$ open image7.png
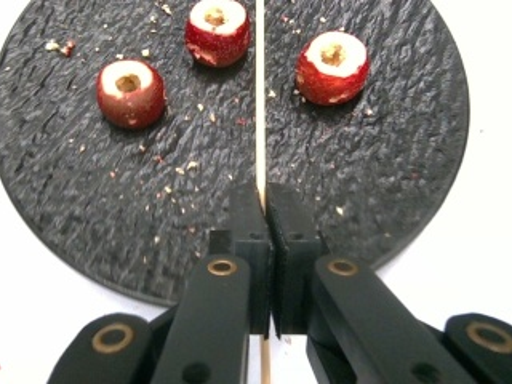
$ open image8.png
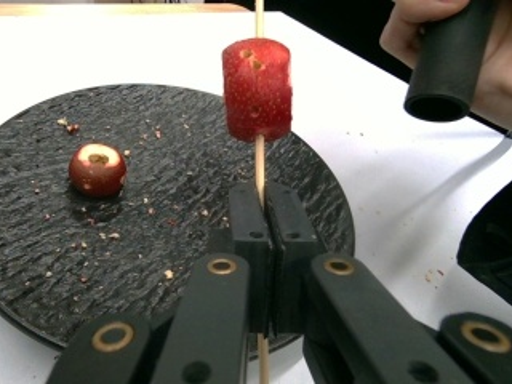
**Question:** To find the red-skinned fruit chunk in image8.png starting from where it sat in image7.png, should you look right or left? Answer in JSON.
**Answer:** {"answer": "left"}

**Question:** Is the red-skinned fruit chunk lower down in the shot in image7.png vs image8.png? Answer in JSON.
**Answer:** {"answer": "no"}

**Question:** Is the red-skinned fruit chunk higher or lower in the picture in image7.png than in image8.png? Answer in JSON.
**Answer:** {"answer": "higher"}

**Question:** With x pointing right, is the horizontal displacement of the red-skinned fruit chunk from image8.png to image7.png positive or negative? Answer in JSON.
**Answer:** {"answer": "positive"}

